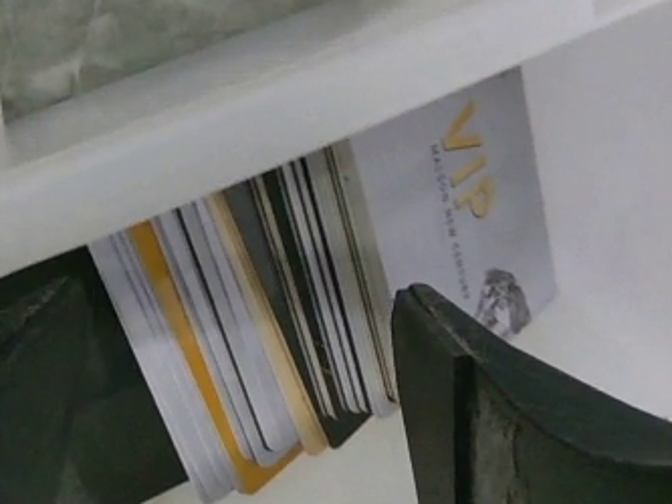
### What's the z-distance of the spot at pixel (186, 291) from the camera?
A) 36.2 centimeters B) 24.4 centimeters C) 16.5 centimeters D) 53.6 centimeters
C

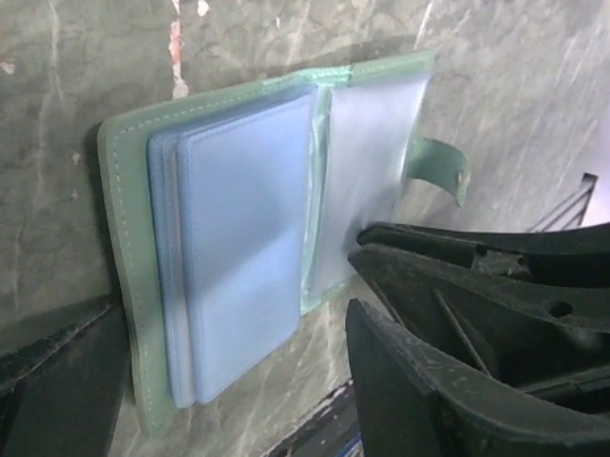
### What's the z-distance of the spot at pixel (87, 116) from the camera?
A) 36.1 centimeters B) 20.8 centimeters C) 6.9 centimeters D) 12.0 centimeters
D

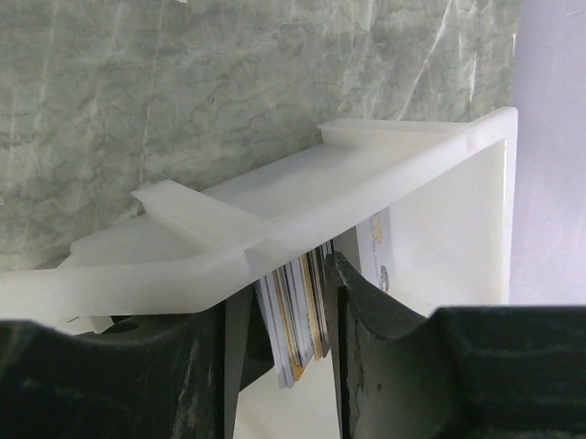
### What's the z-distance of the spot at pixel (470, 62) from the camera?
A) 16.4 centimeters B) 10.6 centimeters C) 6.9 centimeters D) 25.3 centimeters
D

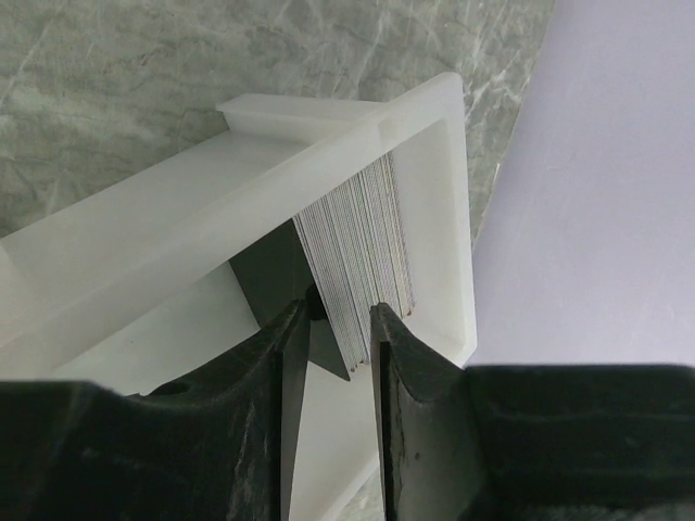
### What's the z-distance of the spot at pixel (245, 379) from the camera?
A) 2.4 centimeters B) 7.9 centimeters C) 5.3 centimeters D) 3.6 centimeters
B

